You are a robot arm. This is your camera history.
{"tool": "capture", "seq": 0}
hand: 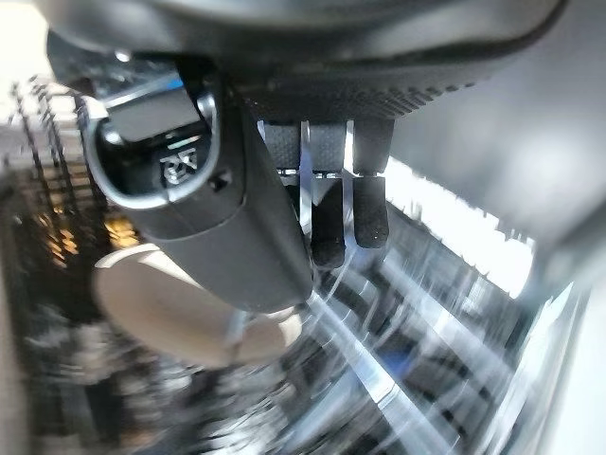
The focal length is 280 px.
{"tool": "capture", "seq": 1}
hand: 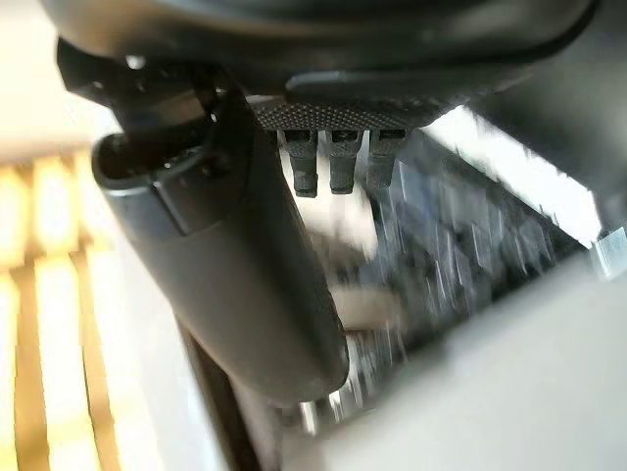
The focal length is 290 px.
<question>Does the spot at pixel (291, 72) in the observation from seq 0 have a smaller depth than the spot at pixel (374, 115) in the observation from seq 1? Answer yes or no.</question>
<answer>Yes.</answer>
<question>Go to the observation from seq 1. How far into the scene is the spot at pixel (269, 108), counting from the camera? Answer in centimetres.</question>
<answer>7 centimeters.</answer>
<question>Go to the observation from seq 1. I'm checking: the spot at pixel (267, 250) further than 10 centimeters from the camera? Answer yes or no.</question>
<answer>No.</answer>
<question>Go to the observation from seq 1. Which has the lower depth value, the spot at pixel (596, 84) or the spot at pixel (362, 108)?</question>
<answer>The spot at pixel (362, 108).</answer>
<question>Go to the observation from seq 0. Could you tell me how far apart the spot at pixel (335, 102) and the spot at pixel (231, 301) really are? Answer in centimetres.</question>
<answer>6 centimeters.</answer>
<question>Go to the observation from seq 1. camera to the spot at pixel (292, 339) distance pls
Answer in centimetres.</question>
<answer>8 centimeters.</answer>
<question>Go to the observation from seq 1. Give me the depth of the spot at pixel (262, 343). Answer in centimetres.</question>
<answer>8 centimeters.</answer>
